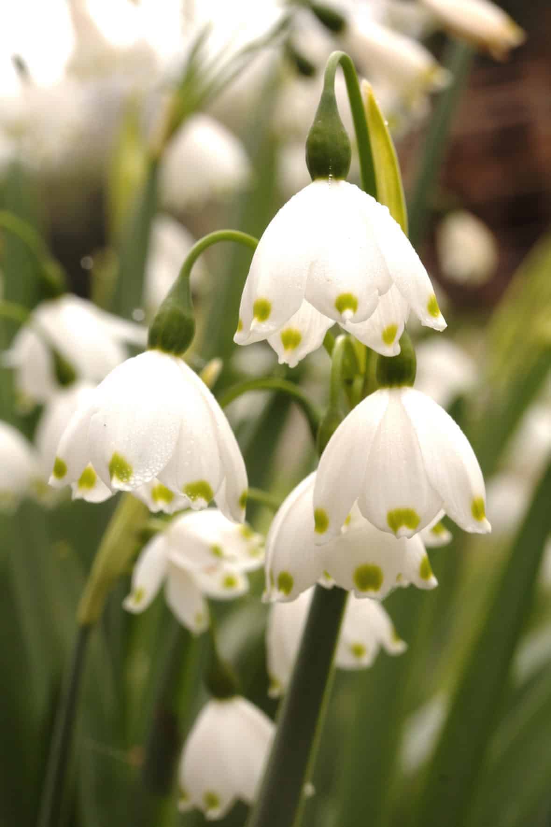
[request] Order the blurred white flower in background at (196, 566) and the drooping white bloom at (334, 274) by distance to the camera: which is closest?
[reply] The drooping white bloom
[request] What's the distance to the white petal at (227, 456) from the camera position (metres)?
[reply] Around 0.158 metres
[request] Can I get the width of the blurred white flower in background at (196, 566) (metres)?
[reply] Around 0.020 metres
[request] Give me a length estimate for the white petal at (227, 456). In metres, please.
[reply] Around 0.019 metres
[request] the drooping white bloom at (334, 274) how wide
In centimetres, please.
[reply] Around 1.9 centimetres
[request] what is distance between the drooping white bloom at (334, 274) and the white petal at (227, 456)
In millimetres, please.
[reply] Around 26 millimetres
